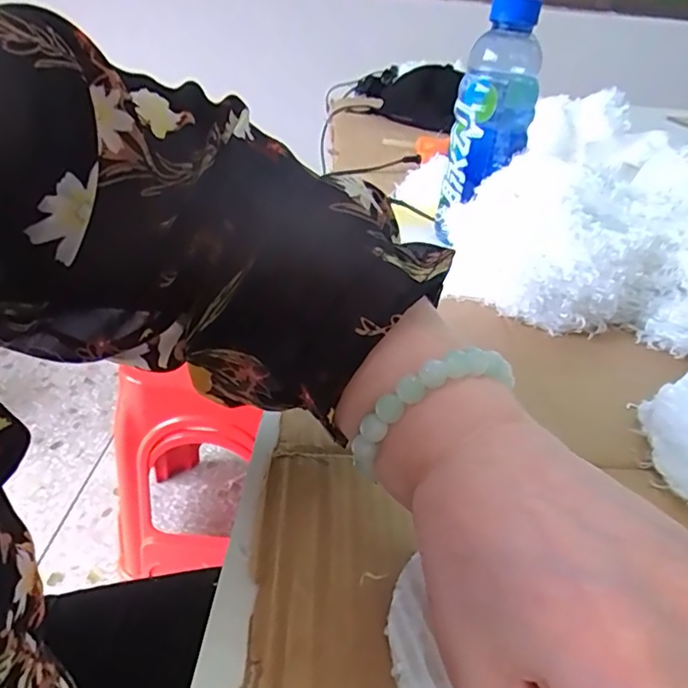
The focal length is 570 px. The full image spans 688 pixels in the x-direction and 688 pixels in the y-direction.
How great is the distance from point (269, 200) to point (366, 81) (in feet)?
4.734

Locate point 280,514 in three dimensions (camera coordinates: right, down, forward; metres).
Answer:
(-0.029, 0.078, 0.255)

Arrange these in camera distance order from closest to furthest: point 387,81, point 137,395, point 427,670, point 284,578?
point 427,670, point 284,578, point 137,395, point 387,81

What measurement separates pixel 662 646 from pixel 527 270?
332 mm

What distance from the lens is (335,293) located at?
220 millimetres

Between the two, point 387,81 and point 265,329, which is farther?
point 387,81

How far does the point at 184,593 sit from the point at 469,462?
0.390 m

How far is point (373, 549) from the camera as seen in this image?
0.776ft

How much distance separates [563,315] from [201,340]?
278mm

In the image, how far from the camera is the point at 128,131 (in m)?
0.207

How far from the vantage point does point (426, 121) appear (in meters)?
1.170

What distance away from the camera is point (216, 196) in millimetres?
233

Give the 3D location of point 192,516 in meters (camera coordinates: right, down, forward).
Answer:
(-0.348, 0.397, 1.273)

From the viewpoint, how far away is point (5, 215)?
18.4 centimetres

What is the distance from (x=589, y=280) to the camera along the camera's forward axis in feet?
1.344

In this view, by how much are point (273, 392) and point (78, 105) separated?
0.130 meters

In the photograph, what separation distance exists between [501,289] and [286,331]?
9.92 inches

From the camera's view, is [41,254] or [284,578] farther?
[284,578]

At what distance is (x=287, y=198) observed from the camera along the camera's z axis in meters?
0.237

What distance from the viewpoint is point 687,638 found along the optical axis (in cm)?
12.0

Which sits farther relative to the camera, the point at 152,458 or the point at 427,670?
the point at 152,458

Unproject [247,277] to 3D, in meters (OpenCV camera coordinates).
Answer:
(-0.038, -0.026, 0.226)

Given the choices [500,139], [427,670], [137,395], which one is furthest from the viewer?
[137,395]
